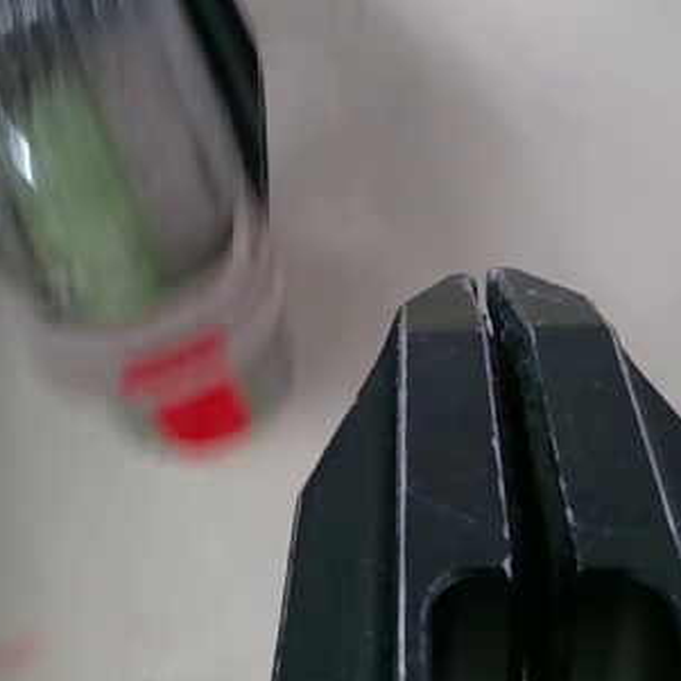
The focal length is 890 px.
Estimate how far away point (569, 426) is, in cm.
6.6
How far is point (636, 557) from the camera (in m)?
0.059
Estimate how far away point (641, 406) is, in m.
0.069
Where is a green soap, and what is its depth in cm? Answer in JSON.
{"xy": [82, 216], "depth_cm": 15.2}
